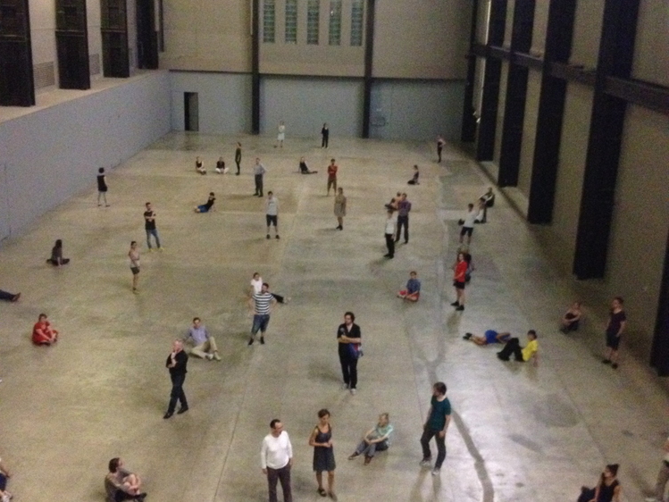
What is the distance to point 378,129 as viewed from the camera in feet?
148

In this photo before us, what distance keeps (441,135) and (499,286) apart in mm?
26382

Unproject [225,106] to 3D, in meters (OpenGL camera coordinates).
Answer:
(-6.41, 8.48, -44.93)

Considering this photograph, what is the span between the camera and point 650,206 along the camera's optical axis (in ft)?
58.4

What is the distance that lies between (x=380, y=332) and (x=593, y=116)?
8698 mm

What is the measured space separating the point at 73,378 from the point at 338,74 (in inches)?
1282

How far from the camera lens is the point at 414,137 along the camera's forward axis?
4541 cm

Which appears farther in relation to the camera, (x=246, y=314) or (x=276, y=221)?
(x=276, y=221)

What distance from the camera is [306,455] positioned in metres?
12.0

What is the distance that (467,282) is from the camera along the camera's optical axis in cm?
2013

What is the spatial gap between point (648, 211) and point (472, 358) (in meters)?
5.82

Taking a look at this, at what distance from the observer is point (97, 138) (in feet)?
105

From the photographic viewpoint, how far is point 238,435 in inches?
495

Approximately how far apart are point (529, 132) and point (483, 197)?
15.7 feet

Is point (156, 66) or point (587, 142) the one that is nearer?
point (587, 142)

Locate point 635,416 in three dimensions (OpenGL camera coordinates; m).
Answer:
(5.36, -2.95, -13.61)

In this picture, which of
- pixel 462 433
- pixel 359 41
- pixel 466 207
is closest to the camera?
pixel 462 433

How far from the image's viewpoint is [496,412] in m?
13.6

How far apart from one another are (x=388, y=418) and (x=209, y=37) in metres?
35.9

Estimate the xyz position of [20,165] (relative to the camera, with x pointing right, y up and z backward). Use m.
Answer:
(-9.92, 2.69, -24.09)

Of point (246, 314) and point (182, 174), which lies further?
point (182, 174)

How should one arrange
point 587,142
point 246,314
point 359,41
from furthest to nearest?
1. point 359,41
2. point 587,142
3. point 246,314

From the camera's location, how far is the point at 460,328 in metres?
17.5
